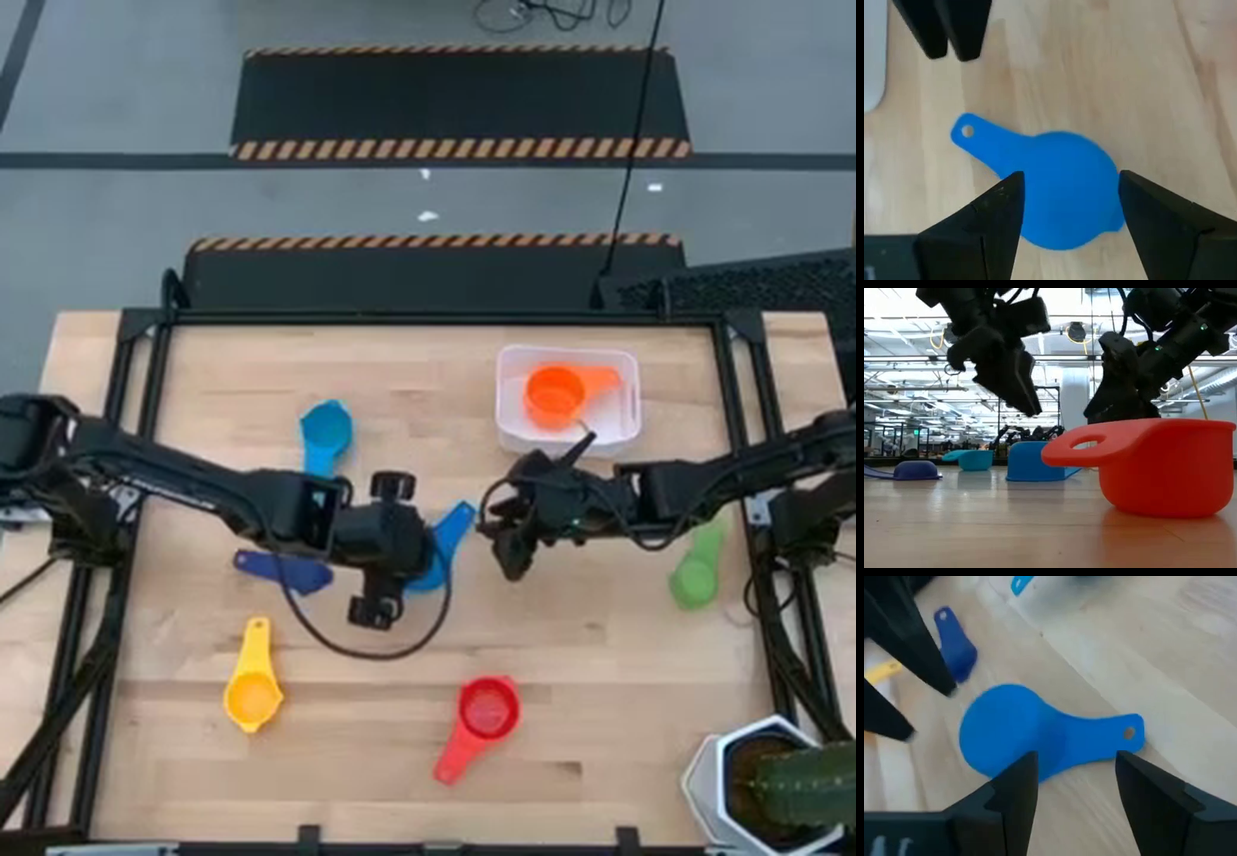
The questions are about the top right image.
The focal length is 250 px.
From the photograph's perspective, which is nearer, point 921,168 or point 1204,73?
point 1204,73

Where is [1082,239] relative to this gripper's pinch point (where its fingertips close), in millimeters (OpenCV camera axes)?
(8, 36, 32)

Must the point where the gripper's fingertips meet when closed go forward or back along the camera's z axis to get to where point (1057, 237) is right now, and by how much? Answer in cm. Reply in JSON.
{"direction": "forward", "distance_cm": 3.2}

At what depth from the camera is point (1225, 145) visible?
6.70 inches

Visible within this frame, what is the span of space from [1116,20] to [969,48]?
0.451 feet

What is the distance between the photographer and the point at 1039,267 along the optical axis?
0.183 meters

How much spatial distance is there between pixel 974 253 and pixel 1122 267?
14.7 centimetres

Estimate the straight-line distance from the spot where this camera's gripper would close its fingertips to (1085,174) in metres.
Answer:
0.037

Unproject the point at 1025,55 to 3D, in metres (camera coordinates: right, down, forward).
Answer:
(-0.022, -0.074, 0.221)

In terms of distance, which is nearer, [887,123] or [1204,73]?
[1204,73]

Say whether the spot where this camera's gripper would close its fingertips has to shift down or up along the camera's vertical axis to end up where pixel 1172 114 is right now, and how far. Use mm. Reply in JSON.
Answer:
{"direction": "up", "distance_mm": 39}

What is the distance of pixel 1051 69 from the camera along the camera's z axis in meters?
0.213

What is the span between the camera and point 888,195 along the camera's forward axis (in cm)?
22.7

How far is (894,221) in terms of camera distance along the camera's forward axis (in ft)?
0.721

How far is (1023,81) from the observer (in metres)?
0.217

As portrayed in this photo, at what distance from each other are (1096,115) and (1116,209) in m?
0.078

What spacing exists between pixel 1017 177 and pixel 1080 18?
0.563 ft

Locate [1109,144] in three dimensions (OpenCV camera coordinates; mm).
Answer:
(44, 3, 189)

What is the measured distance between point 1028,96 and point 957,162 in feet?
0.272

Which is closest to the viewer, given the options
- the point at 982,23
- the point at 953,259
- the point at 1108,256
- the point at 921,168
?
the point at 953,259

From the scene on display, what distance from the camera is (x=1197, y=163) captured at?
0.172 m

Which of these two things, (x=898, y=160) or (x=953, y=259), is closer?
(x=953, y=259)

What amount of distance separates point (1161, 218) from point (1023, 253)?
141mm

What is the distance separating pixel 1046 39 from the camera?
0.721ft

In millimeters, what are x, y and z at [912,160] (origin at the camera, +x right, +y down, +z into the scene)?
(-126, 19, 228)

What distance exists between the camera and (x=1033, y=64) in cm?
21.8

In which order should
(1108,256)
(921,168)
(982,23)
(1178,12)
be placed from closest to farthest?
(982,23)
(1108,256)
(1178,12)
(921,168)
